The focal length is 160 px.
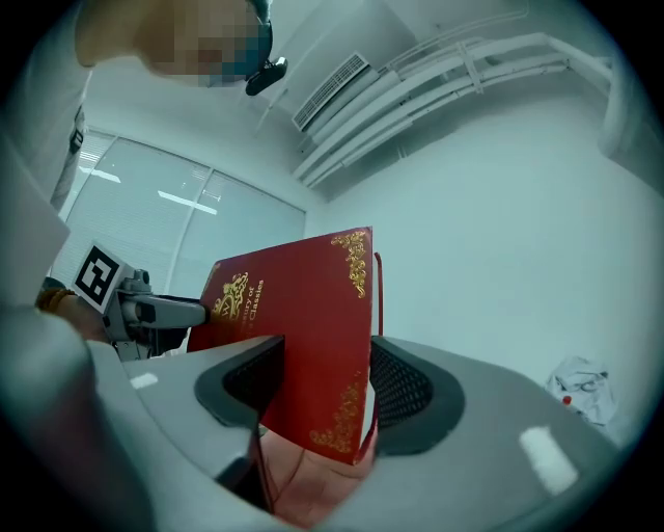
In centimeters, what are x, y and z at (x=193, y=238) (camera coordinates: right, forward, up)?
(-103.4, 95.5, 17.8)

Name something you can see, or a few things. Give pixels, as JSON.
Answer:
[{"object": "book", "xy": [300, 312]}]

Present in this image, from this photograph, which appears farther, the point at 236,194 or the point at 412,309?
the point at 236,194

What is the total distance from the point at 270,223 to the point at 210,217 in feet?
1.772

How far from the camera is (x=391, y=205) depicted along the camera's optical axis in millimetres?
1241

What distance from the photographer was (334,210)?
1.821 metres

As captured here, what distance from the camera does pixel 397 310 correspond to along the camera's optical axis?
100.3 cm

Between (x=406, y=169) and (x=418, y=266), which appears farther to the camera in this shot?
(x=406, y=169)

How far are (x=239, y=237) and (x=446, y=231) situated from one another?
1561 millimetres

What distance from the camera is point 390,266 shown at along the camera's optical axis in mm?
1128

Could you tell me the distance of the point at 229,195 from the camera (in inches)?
46.71

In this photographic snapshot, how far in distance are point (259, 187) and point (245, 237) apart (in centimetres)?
53.6

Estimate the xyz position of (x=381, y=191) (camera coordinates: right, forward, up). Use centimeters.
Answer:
(47.5, 136.2, 66.0)

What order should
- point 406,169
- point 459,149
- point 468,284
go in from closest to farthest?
point 468,284 → point 459,149 → point 406,169

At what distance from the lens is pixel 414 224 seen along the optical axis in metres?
1.055

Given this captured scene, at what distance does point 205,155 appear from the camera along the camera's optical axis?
1.038 metres

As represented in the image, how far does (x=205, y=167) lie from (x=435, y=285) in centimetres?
200.5

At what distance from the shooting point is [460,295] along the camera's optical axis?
0.737 metres
